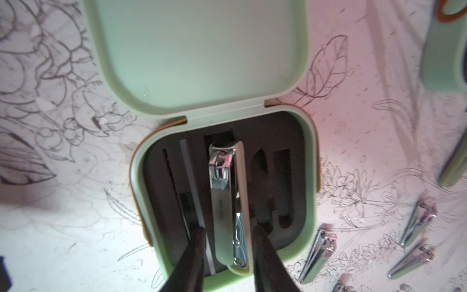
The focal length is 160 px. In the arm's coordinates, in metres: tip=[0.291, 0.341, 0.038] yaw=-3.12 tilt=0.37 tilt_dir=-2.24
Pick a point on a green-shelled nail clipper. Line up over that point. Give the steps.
Green-shelled nail clipper: at (221, 197)
Going straight down, the gripper lands at: (229, 232)
Gap right in the picture ≈ -0.005 m
Gap up in the picture ≈ 0.022 m
Picture right, in the arm's axes = (cos(yaw), sin(yaw)) = (cos(-3.12), sin(-3.12)) = (-1.000, -0.022)
Picture up, in the arm's axes = (-sin(yaw), cos(yaw)) = (0.022, -1.000)
Move = gap right × picture right + gap up × picture up = -0.005 × (-1.000, -0.022) + 0.022 × (0.022, -1.000) = (0.005, -0.022) m
New position = tip + move = (0.291, 0.341) + (0.005, -0.022) = (0.296, 0.319) m
Distance to move = √(0.005² + (-0.022)²) = 0.023 m
Lined up already (within 0.02 m)? 0.023 ≥ 0.02, so no
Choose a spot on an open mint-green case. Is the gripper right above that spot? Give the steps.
Open mint-green case: at (311, 162)
Going straight down, the gripper lands at: (229, 232)
Gap right in the picture ≈ 0.059 m
Gap up in the picture ≈ 0.036 m
Picture right, in the arm's axes = (cos(yaw), sin(yaw)) = (cos(-3.12), sin(-3.12)) = (-1.000, -0.022)
Picture up, in the arm's axes = (-sin(yaw), cos(yaw)) = (0.022, -1.000)
Move = gap right × picture right + gap up × picture up = 0.059 × (-1.000, -0.022) + 0.036 × (0.022, -1.000) = (-0.058, -0.037) m
New position = tip + move = (0.291, 0.341) + (-0.058, -0.037) = (0.233, 0.304) m
Distance to move = √((-0.058)² + (-0.037)²) = 0.069 m
Lined up (within 0.02 m)? 0.069 ≥ 0.02, so no
